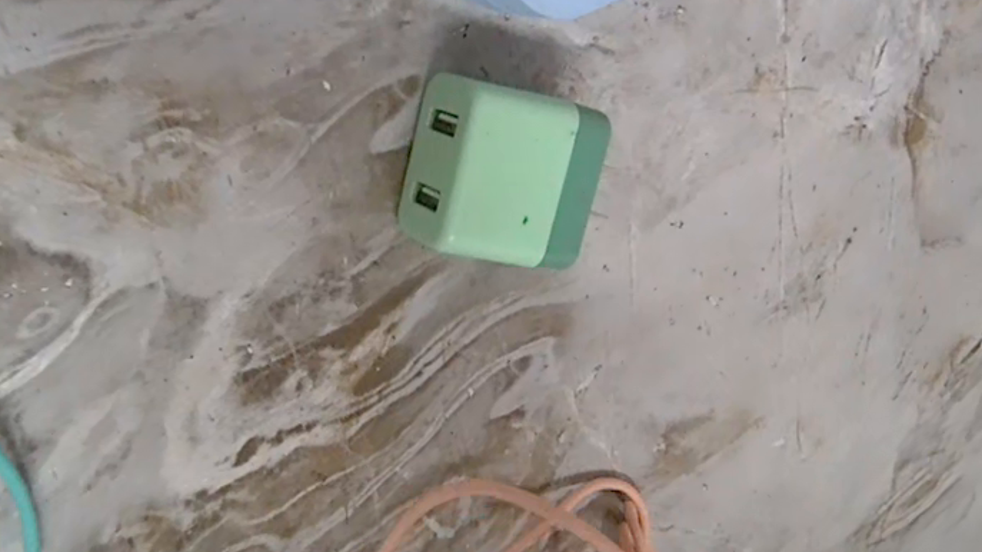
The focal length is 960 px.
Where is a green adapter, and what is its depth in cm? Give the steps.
Location: (503, 175)
Edge pixels: (410, 154), (594, 198)
Size in pixels = √((594 − 410)² + (198 − 154)²) = 189 px
True size ≈ 5.0 cm
Distance = focal length × true size ÷ size in pixels = 960 × 5.0 ÷ 189 = 25.4 cm
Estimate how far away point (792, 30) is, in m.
0.314
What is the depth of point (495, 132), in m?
0.232
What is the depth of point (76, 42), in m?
0.200
